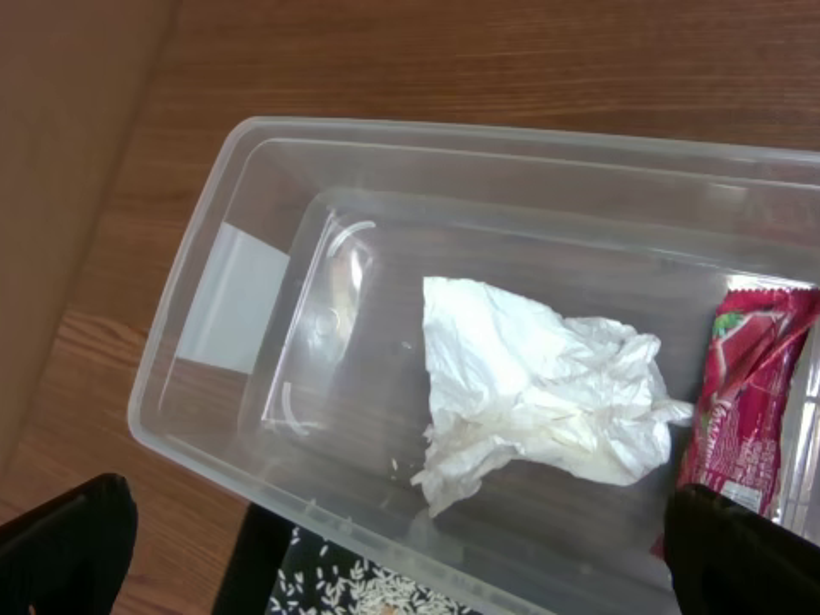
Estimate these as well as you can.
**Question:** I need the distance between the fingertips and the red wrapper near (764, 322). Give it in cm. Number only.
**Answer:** 23.2

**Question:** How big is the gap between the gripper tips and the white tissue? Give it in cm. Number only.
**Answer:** 19.0

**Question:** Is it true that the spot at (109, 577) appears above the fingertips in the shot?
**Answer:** no

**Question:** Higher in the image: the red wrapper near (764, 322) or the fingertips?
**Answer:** the red wrapper near (764, 322)

